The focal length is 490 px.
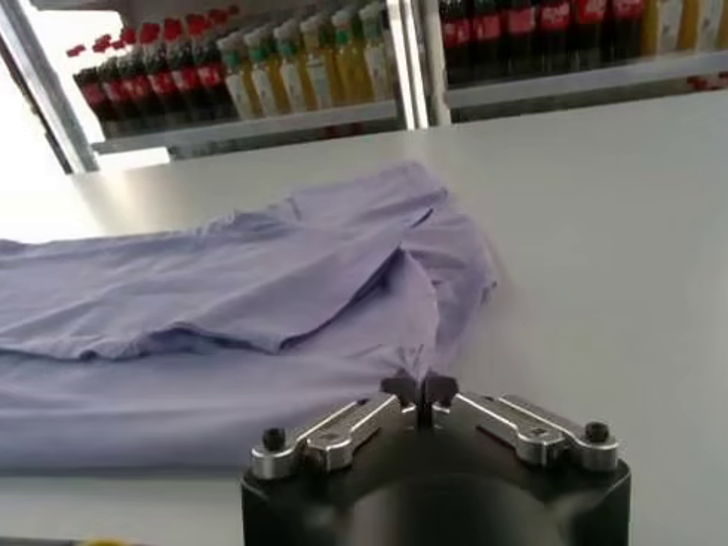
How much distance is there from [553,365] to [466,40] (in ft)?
3.241

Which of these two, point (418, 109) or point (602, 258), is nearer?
point (602, 258)

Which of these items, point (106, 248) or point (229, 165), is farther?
point (229, 165)

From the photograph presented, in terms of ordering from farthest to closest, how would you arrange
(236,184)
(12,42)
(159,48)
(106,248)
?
(12,42)
(159,48)
(236,184)
(106,248)

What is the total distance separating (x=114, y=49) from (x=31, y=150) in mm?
1338

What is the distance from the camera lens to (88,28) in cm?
177.8

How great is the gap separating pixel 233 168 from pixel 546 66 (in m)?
0.754

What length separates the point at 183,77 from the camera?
1.279 metres

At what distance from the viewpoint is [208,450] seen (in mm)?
259

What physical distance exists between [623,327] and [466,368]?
3.90 inches

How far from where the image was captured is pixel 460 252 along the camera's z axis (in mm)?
359

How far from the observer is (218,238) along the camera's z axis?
48.2 centimetres

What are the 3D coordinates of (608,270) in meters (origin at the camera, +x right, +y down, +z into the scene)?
(0.171, -0.002, 0.330)

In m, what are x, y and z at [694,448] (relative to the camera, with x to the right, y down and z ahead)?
(0.150, 0.080, 0.209)

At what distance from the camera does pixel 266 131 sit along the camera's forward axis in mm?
1284

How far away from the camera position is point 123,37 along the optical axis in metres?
1.424

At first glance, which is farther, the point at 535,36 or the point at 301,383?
the point at 535,36

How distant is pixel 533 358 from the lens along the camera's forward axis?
10.95 inches

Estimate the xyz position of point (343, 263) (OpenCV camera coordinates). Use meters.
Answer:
(-0.015, -0.007, 0.367)

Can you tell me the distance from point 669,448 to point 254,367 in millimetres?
227

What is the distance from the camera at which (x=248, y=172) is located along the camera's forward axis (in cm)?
67.2

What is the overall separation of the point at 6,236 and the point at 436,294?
1.982ft

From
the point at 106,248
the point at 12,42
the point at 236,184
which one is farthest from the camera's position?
the point at 12,42
